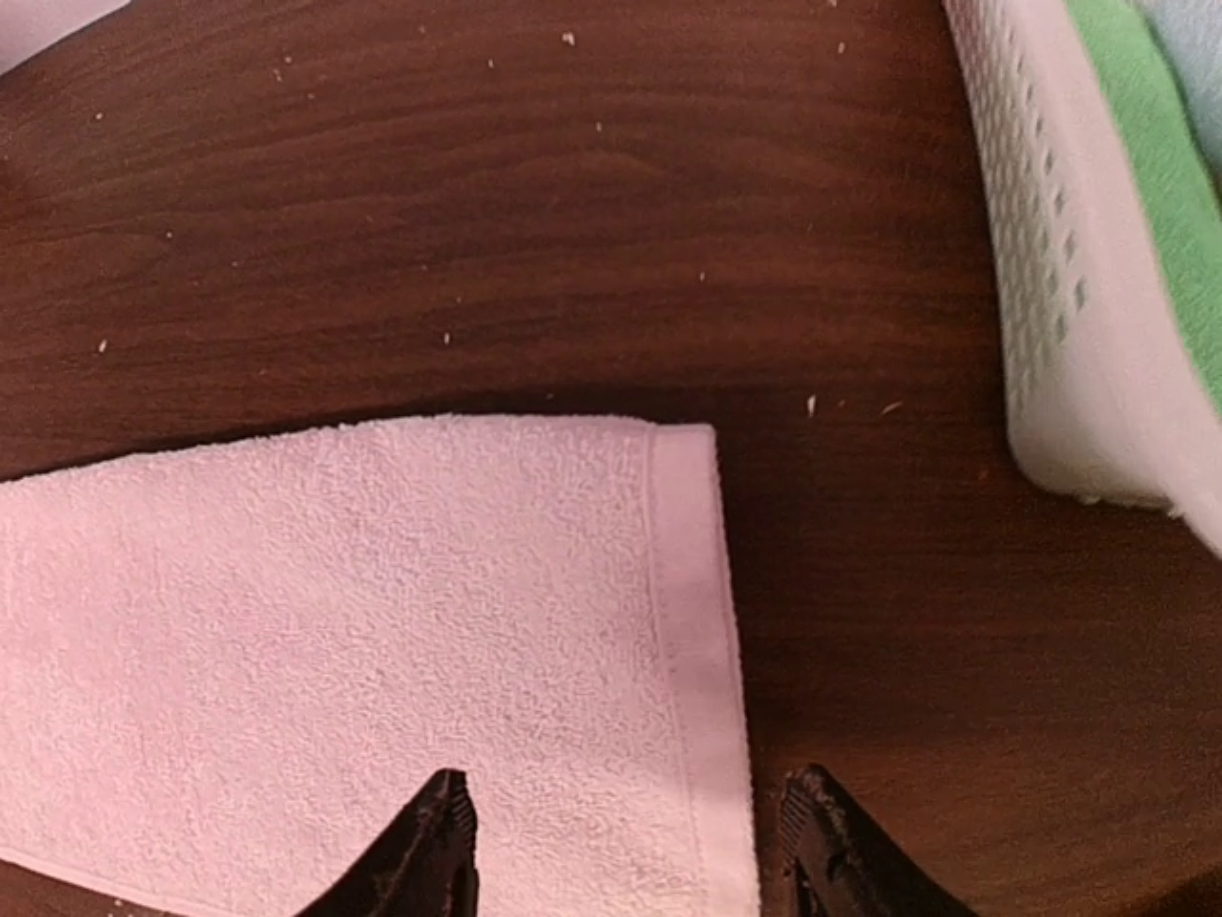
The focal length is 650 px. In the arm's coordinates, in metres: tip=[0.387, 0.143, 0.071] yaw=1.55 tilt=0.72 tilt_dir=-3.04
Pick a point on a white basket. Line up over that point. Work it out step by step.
White basket: at (1110, 344)
Going straight down, the gripper lands at: (654, 753)
Offset right in the picture ≈ 0.065 m
Offset up in the picture ≈ 0.056 m
Picture right, in the arm's axes = (cos(yaw), sin(yaw)) = (cos(1.55), sin(1.55)) = (0.021, 1.000)
Picture up, in the arm's axes = (-sin(yaw), cos(yaw)) = (-1.000, 0.021)
Move = offset right × picture right + offset up × picture up = 0.065 × (0.021, 1.000) + 0.056 × (-1.000, 0.021) = (-0.055, 0.066) m
Target = tip + move = (0.387, 0.143) + (-0.055, 0.066) = (0.332, 0.209) m
Distance to move = √((-0.055)² + 0.066²) = 0.086 m
Already lined up (within 0.02 m)? 0.086 ≥ 0.02, so no
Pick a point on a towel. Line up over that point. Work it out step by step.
Towel: at (260, 631)
Going straight down, the gripper lands at: (654, 753)
Offset right in the picture ≈ -0.112 m
Offset up in the picture ≈ 0.027 m
Picture right, in the arm's axes = (cos(yaw), sin(yaw)) = (cos(1.55), sin(1.55)) = (0.021, 1.000)
Picture up, in the arm's axes = (-sin(yaw), cos(yaw)) = (-1.000, 0.021)
Move = offset right × picture right + offset up × picture up = -0.112 × (0.021, 1.000) + 0.027 × (-1.000, 0.021) = (-0.029, -0.111) m
Target = tip + move = (0.387, 0.143) + (-0.029, -0.111) = (0.358, 0.032) m
Distance to move = √((-0.029)² + (-0.111)²) = 0.115 m
Already lined up (within 0.02 m)? 0.115 ≥ 0.02, so no
